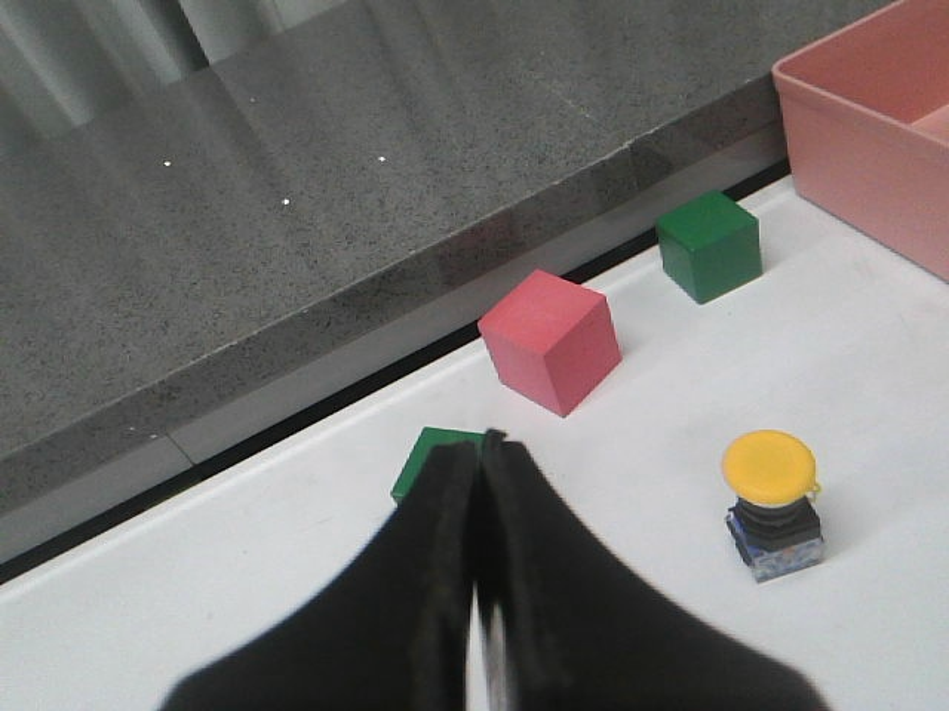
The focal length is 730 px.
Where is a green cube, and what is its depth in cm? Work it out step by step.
Position in the image: (709, 248)
Edges: (664, 268), (757, 222)
Size in pixels = √((757 - 664)² + (268 - 222)²) = 104 px
Real size ≈ 7.2 cm
Depth = focal length × real size / size in pixels = 730 × 7.2 / 104 = 50.5 cm
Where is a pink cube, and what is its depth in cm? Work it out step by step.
Position in the image: (549, 334)
Edges: (509, 295), (597, 383)
Size in pixels = √((597 - 509)² + (383 - 295)²) = 124 px
Real size ≈ 8.1 cm
Depth = focal length × real size / size in pixels = 730 × 8.1 / 124 = 47.7 cm
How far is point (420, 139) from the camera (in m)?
0.610
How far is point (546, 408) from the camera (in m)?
0.476
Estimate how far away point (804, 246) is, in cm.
51.0
